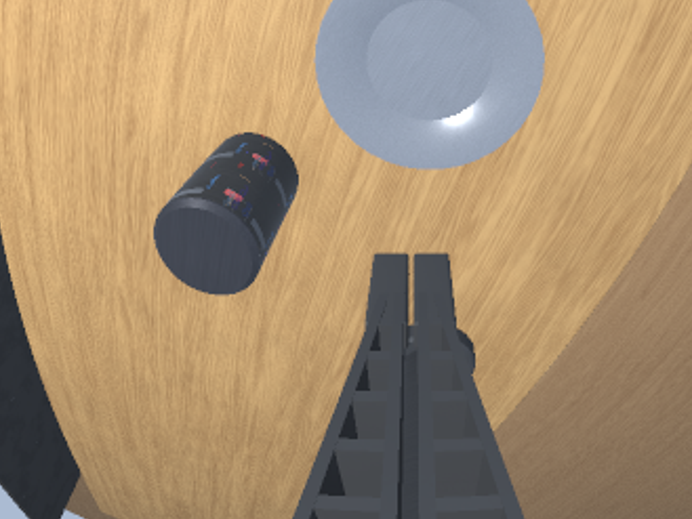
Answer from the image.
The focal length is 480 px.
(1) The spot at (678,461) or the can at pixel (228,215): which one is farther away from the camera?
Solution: The spot at (678,461) is deeper.
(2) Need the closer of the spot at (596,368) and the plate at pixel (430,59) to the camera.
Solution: The plate at pixel (430,59) is nearer.
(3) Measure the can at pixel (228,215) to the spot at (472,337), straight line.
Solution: Close to 28.0 cm.
